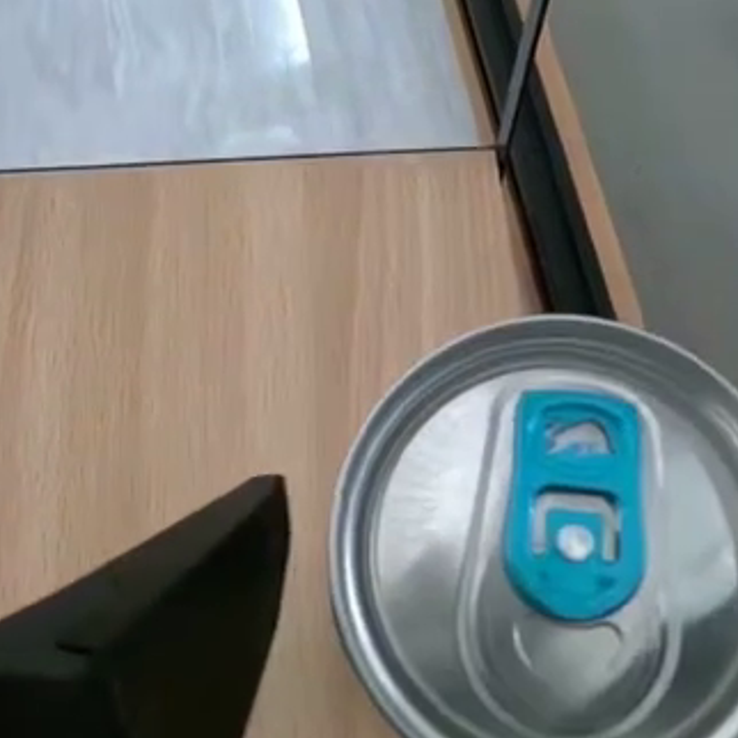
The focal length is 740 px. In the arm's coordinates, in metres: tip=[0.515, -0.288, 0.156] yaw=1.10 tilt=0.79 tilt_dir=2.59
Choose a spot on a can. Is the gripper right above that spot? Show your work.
Can: pixel (574, 546)
Where the gripper would land: (506, 518)
Offset right in the image ≈ 0.001 m
Offset up in the image ≈ -0.012 m
Image right, in the arm's axes = (cos(yaw), sin(yaw)) = (cos(1.10), sin(1.10)) = (0.454, 0.891)
Image up, in the arm's axes = (-sin(yaw), cos(yaw)) = (-0.891, 0.454)
Move = offset right × image right + offset up × image up = 0.001 × (0.454, 0.891) + (-0.012) × (-0.891, 0.454) = (0.011, -0.005) m
Target = tip + move = (0.515, -0.288) + (0.011, -0.005) = (0.526, -0.293) m
Length of the move = √(0.011² + (-0.005)²) = 0.012 m
Lined up (within 0.02 m)? 0.012 < 0.02, so yes
